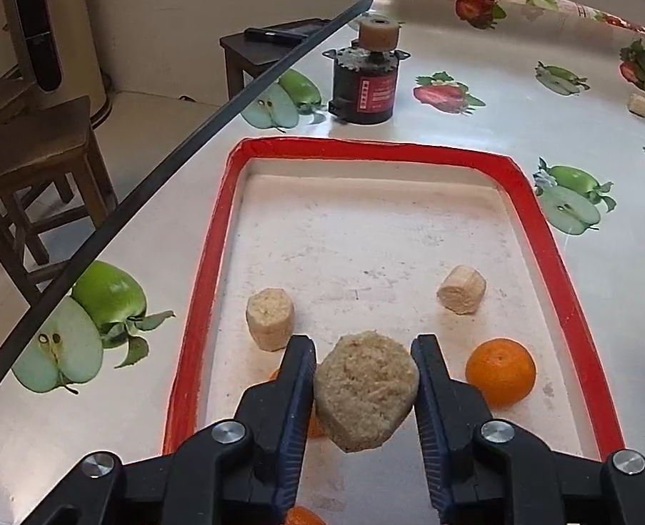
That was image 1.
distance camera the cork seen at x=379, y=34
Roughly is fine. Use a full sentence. The cork seen at x=379, y=34 has a depth from the camera of 0.32 m.
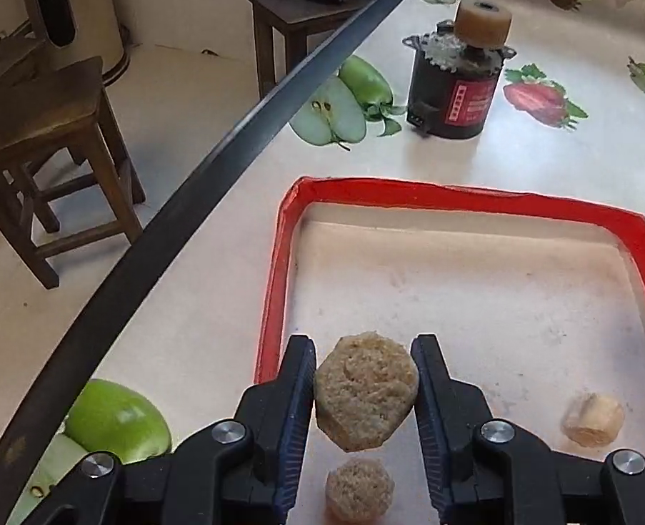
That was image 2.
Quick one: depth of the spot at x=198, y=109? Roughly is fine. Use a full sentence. From where the picture was taken, the spot at x=198, y=109 is about 1.50 m away.
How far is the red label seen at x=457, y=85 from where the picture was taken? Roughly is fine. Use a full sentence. In this image, the depth of the red label seen at x=457, y=85 is roughly 0.24 m.
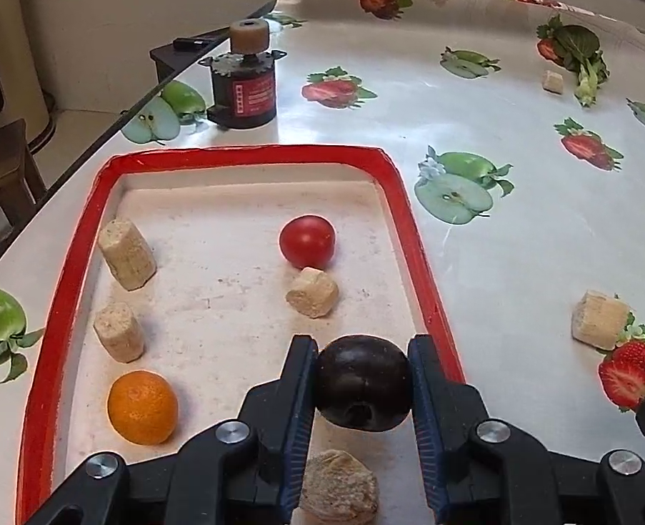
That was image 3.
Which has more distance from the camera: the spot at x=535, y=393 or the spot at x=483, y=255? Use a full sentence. Comparing how far the spot at x=483, y=255 and the spot at x=535, y=393 are from the camera, the farther is the spot at x=483, y=255.
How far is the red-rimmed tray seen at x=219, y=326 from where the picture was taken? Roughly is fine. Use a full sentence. The photo places the red-rimmed tray seen at x=219, y=326 at a depth of 0.24 m.
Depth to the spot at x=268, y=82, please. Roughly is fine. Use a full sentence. The range from the camera to the spot at x=268, y=82 is 0.36 m.
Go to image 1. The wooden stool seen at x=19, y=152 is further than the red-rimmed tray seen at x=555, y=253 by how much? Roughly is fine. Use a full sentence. The distance from the camera to the wooden stool seen at x=19, y=152 minus the distance to the red-rimmed tray seen at x=555, y=253 comes out to 0.59 m.
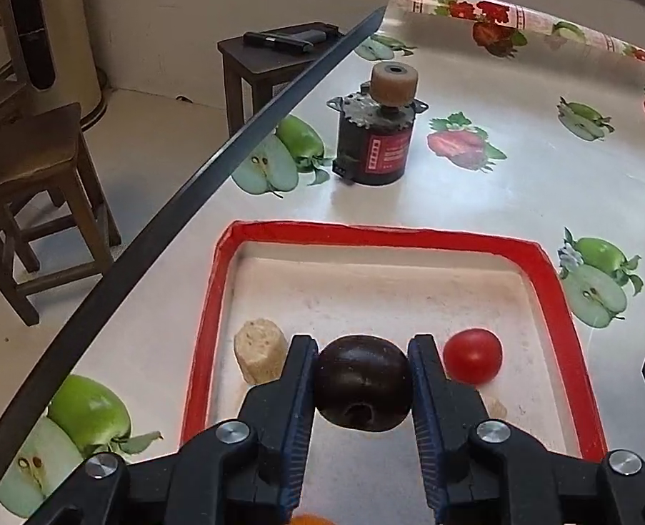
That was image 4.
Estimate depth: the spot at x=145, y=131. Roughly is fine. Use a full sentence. From the lens, the spot at x=145, y=131 is about 1.67 m away.
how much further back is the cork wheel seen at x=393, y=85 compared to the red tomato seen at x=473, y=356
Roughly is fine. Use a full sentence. The offset in depth of the cork wheel seen at x=393, y=85 relative to the red tomato seen at x=473, y=356 is 0.06 m.
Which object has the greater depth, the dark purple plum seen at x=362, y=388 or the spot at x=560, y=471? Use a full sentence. Out of the dark purple plum seen at x=362, y=388 and the spot at x=560, y=471, the one further from the camera is the dark purple plum seen at x=362, y=388.
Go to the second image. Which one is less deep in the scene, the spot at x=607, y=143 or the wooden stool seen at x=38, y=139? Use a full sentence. From the camera's viewpoint, the closer of the spot at x=607, y=143 and the wooden stool seen at x=38, y=139 is the spot at x=607, y=143.
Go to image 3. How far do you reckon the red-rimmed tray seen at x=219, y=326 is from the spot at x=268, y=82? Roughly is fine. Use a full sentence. The spot at x=268, y=82 lies at a distance from the red-rimmed tray seen at x=219, y=326 of about 0.22 m.
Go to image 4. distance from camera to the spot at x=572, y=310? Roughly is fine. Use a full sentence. The camera depth at the spot at x=572, y=310 is 0.27 m.
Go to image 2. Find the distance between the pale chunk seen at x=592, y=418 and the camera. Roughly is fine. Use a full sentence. The distance from the camera to the pale chunk seen at x=592, y=418 is 0.15 m.
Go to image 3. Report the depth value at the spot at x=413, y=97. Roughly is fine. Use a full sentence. The spot at x=413, y=97 sits 0.42 m from the camera.
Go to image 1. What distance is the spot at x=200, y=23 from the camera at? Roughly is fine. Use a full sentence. The spot at x=200, y=23 sits 1.53 m from the camera.
